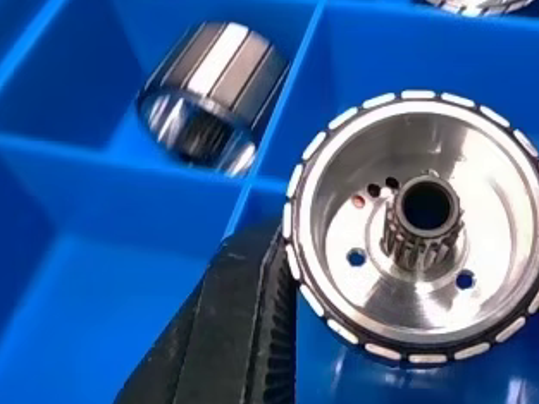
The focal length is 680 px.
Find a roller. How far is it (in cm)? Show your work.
Position in the image: (424, 226)
Edges: (390, 95), (456, 360)
Apparent span = √((456 - 390)² + (360 - 95)²) = 273 px
Actual span ≈ 3.9 cm
Distance = focal length · actual span / apparent span = 680 · 3.9 / 273 = 9.7 cm
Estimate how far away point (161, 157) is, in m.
0.169
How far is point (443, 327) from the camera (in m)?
0.086
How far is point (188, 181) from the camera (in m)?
0.126
